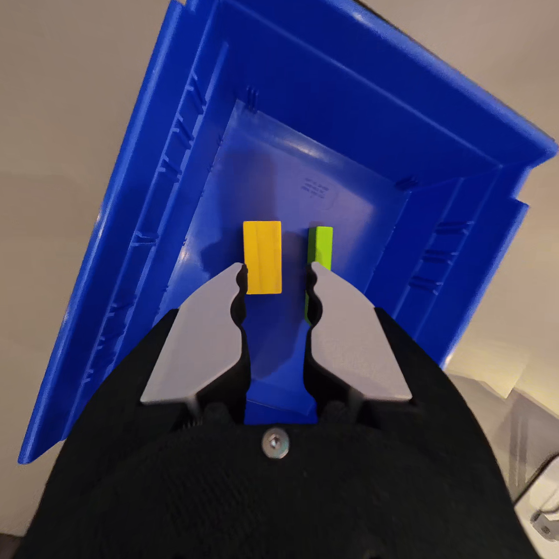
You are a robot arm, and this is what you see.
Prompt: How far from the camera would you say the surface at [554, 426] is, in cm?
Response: It's roughly 35.2 centimetres from the lens.

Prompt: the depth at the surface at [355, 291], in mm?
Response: Depth: 104 millimetres.

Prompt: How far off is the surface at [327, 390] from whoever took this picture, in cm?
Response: Estimated at 7.0 centimetres.

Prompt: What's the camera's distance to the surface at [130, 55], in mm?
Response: 187 millimetres.

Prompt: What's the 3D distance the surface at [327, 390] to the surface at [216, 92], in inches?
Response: They're about 7.5 inches apart.

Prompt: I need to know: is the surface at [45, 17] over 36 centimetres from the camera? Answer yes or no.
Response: no

